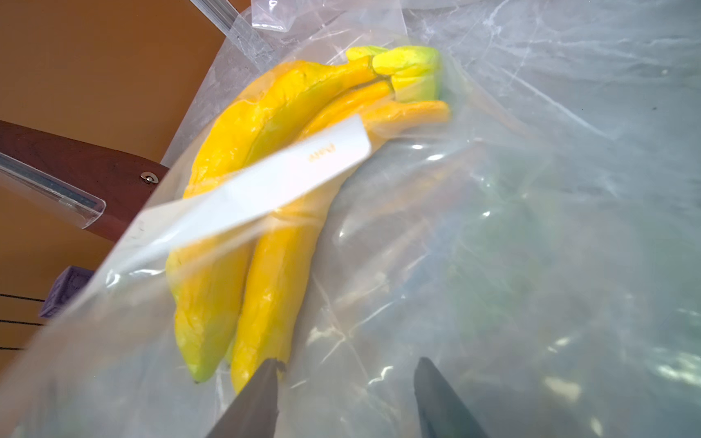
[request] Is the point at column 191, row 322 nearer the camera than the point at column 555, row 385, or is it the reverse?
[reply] the point at column 555, row 385
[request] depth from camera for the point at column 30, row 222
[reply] 17.0in
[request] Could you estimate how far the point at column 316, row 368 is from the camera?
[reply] 6.1in
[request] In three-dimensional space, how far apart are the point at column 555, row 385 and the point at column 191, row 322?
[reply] 6.0in
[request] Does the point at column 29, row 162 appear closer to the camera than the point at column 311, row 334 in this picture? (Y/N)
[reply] N
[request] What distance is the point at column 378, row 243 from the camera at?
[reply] 6.4in
